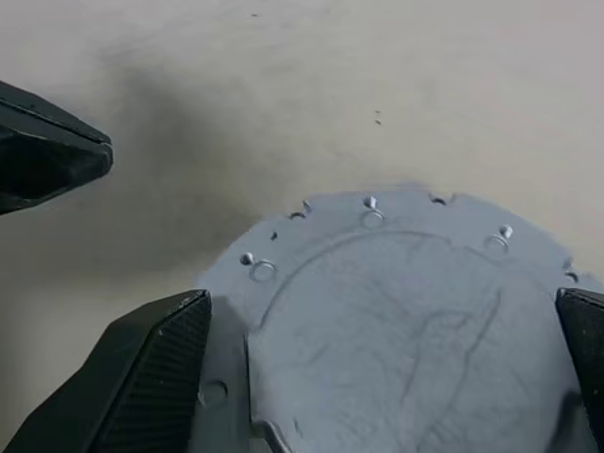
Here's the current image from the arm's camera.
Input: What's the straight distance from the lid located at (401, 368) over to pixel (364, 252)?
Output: 25mm
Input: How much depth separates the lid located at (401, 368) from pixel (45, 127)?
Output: 27mm
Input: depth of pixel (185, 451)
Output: 81mm
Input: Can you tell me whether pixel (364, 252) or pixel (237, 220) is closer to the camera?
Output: pixel (364, 252)
